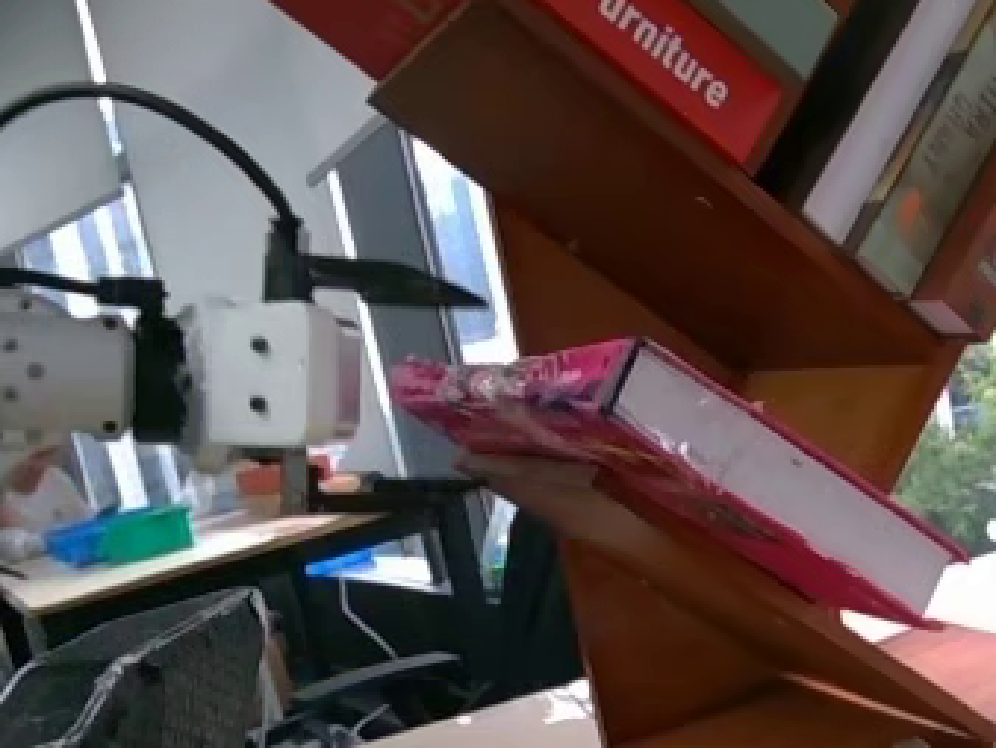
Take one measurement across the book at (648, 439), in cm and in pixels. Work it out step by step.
Actual size ~ 19.9 cm
Edge pixels: (450, 364), (959, 559)
Size in pixels = sqrt((959 - 450)**2 + (559 - 364)**2) = 545 px
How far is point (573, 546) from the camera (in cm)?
58.3
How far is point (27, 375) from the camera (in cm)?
40.7
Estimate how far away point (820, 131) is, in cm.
45.8
